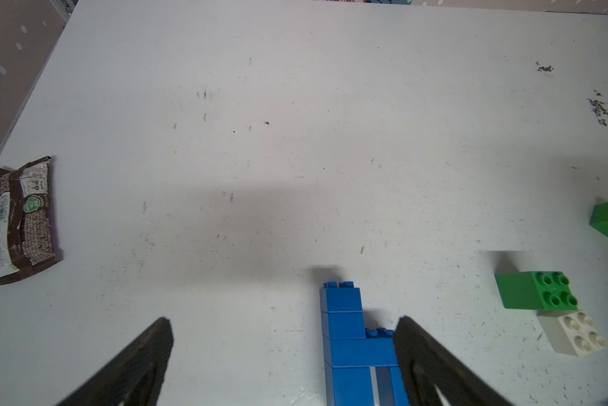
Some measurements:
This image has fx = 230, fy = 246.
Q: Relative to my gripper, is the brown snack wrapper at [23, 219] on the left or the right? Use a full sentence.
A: Aligning the TCP with the brown snack wrapper at [23, 219] requires a shift to the left.
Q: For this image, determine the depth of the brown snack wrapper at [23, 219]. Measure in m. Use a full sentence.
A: Judging by eye, the brown snack wrapper at [23, 219] is 0.233 meters from the camera.
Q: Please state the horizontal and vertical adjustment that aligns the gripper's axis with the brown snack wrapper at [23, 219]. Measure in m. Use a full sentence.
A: To center the brown snack wrapper at [23, 219] on the tool axis, the gripper moves 0.266 meters to the left and 0.035 meters down.
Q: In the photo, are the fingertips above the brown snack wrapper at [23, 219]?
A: No.
